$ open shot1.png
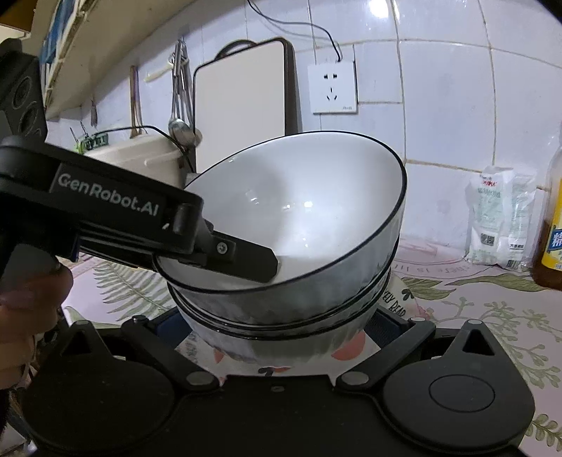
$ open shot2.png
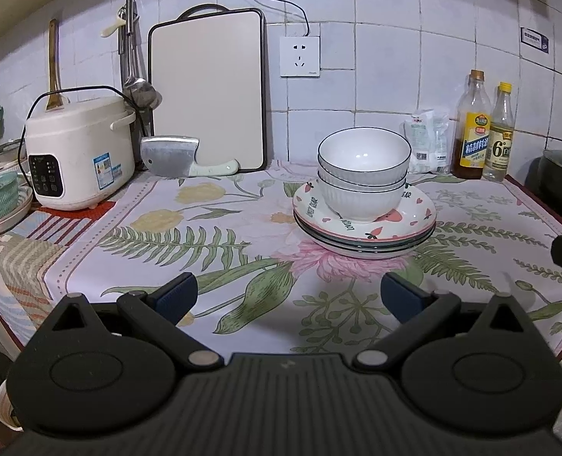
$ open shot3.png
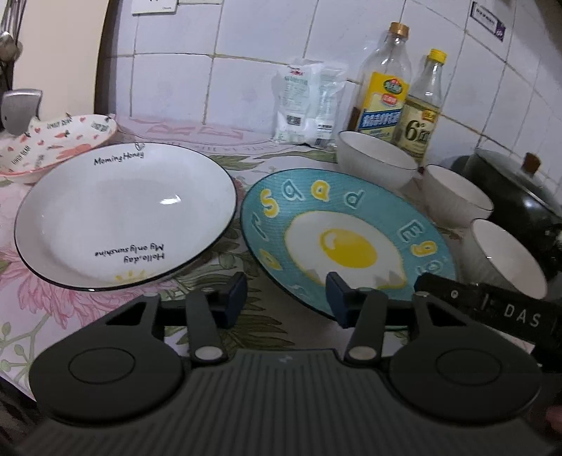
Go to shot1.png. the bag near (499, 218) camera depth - 27.0 centimetres.
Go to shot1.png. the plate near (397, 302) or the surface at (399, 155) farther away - The surface at (399, 155).
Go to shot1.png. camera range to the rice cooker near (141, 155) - 51.1 centimetres.
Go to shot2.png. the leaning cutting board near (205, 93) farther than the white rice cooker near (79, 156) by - 13.1 centimetres.
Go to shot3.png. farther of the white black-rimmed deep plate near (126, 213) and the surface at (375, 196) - The surface at (375, 196).
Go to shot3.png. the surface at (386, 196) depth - 28.6 centimetres.
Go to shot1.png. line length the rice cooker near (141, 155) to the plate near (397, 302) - 57.0 centimetres.
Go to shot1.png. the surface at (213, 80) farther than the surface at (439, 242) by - 11.1 centimetres.
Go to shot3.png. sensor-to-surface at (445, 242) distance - 22.5 centimetres.
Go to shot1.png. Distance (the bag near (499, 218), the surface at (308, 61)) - 40.5 centimetres.
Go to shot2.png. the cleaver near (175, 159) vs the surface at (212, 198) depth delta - 9.6 centimetres.
